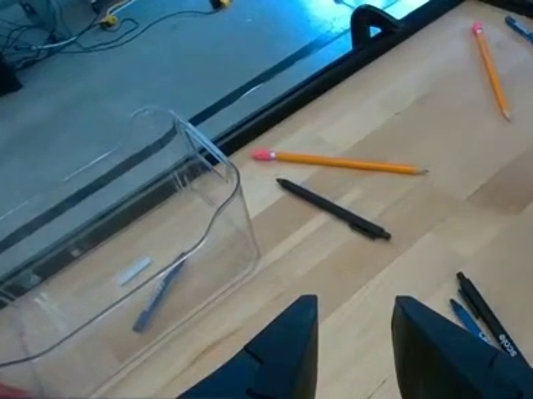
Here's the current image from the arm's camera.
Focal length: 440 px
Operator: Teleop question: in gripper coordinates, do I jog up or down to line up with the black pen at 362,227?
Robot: Down
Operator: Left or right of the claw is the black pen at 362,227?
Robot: Right
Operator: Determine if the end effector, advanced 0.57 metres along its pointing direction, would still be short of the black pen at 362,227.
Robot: No
